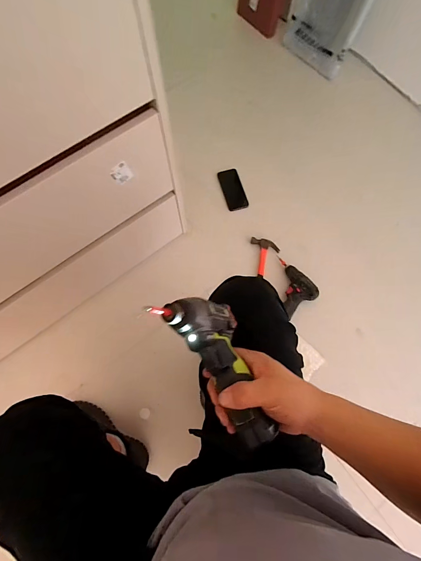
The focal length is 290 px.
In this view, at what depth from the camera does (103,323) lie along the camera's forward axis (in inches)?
38.84

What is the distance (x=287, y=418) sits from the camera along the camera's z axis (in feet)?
1.080

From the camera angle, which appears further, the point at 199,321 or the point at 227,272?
the point at 227,272

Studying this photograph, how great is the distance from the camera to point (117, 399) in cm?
92.3

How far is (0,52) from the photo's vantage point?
0.489 metres

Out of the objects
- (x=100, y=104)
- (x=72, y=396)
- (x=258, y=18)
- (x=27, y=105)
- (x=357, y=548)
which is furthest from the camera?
(x=258, y=18)

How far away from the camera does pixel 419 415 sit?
857mm

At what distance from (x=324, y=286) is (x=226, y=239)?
0.399 meters

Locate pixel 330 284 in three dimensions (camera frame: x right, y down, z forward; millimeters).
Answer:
(428, 13, 1033)

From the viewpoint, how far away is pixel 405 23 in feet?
3.541

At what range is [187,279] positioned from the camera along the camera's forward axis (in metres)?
1.011

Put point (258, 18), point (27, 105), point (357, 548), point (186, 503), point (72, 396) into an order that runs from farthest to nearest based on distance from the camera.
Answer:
point (258, 18), point (72, 396), point (27, 105), point (186, 503), point (357, 548)

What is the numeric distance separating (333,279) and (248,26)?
1553 mm

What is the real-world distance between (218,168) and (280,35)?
3.155 ft

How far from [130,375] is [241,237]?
2.046ft

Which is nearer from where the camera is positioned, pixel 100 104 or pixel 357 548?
pixel 357 548

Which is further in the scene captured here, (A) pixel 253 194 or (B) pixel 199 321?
(A) pixel 253 194

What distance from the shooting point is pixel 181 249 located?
1069 millimetres

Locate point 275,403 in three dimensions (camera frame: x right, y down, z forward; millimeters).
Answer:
(73, 137, 322)

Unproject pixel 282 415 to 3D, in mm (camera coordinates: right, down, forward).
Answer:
(82, 154, 329)

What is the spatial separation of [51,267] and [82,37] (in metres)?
0.514

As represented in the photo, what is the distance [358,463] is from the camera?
353 millimetres

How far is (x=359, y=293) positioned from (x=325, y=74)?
1.164m
